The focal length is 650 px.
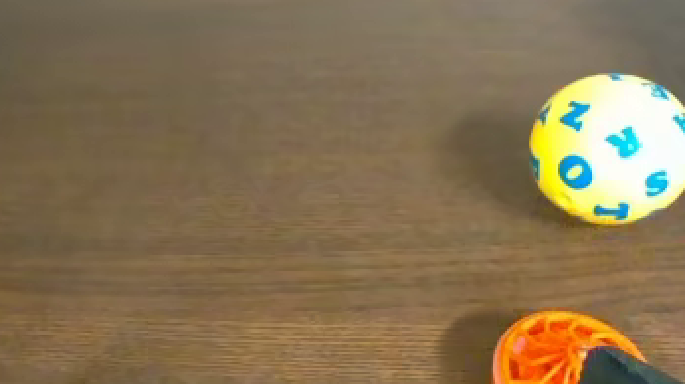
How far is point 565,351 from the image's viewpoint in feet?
0.77

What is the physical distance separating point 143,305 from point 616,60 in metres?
0.30

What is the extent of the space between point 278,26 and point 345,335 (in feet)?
0.83

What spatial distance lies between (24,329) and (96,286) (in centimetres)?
3.5

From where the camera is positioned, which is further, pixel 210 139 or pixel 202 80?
pixel 202 80

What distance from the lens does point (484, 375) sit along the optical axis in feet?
0.83

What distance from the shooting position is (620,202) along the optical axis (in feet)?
0.91

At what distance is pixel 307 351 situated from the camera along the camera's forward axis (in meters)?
0.26

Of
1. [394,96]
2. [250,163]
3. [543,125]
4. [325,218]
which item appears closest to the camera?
[543,125]

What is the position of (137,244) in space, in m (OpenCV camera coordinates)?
(-0.100, 0.025, 0.307)

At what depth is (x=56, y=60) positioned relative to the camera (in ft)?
1.41

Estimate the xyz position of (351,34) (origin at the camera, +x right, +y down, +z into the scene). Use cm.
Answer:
(0.5, -10.6, 43.1)

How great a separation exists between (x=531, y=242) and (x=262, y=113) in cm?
16.7

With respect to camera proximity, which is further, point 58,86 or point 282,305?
point 58,86

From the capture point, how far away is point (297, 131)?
0.36 metres

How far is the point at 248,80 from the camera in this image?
40.1 centimetres

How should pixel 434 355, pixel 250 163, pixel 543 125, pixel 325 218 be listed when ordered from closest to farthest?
pixel 434 355 → pixel 543 125 → pixel 325 218 → pixel 250 163

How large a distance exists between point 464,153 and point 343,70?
0.338 ft

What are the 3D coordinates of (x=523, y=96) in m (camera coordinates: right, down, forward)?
(0.102, -0.055, 0.376)

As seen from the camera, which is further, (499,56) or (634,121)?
(499,56)

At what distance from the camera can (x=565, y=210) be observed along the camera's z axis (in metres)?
0.29

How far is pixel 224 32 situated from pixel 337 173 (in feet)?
0.55

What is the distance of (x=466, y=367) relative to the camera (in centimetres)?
25.7
